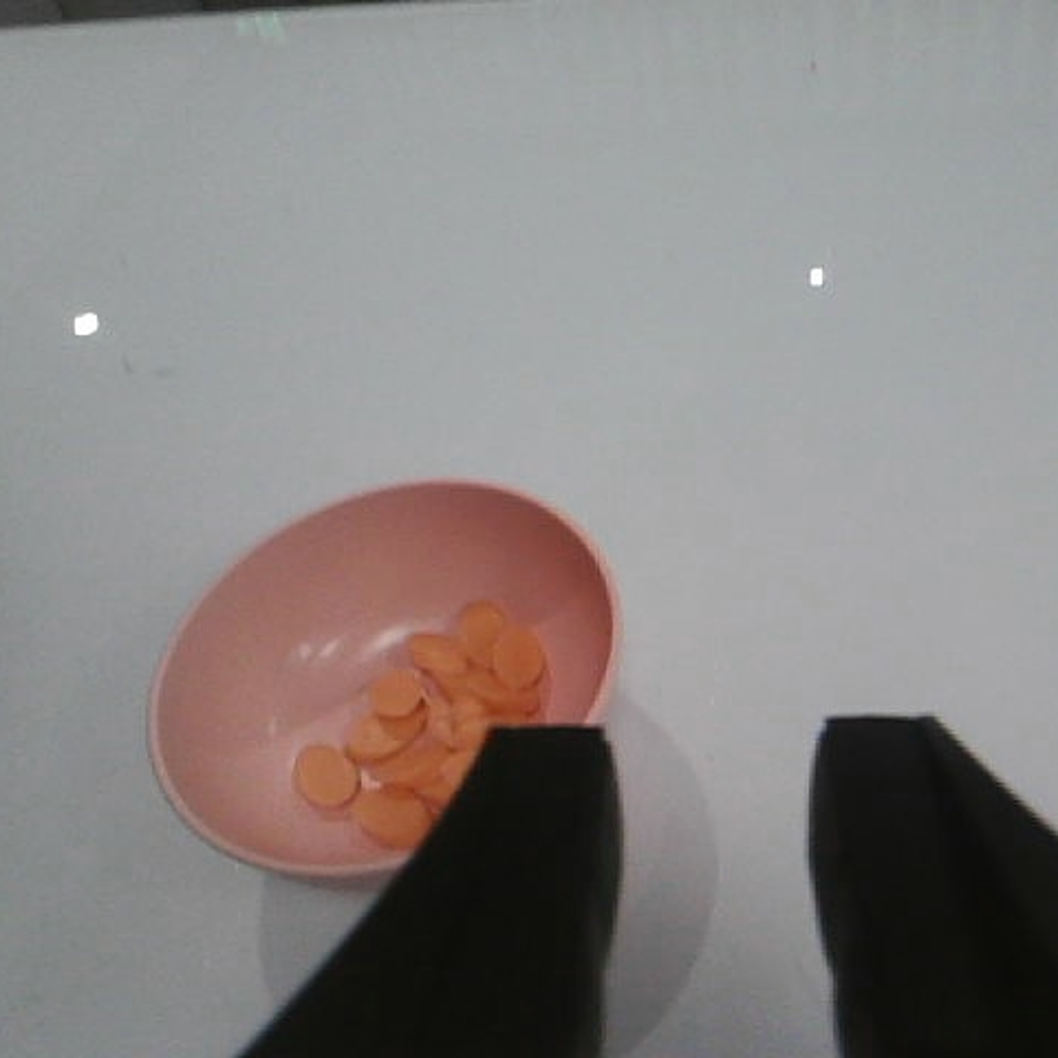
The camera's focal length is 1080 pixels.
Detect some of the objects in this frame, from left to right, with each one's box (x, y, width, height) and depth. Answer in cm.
- pink bowl: [150, 481, 469, 396], 35.1 cm
- orange carrot slice: [293, 743, 66, 66], 33.6 cm
- orange carrot slice: [344, 710, 81, 53], 34.6 cm
- orange carrot slice: [350, 787, 82, 62], 32.6 cm
- orange carrot slice: [366, 741, 84, 48], 34.0 cm
- orange carrot slice: [368, 668, 57, 51], 35.1 cm
- orange carrot slice: [408, 633, 61, 41], 35.9 cm
- orange carrot slice: [417, 743, 64, 68], 33.4 cm
- orange carrot slice: [428, 694, 59, 55], 34.0 cm
- orange carrot slice: [430, 668, 53, 33], 35.0 cm
- orange carrot slice: [456, 600, 53, 68], 36.6 cm
- orange carrot slice: [467, 670, 73, 44], 34.0 cm
- orange carrot slice: [492, 624, 55, 66], 35.3 cm

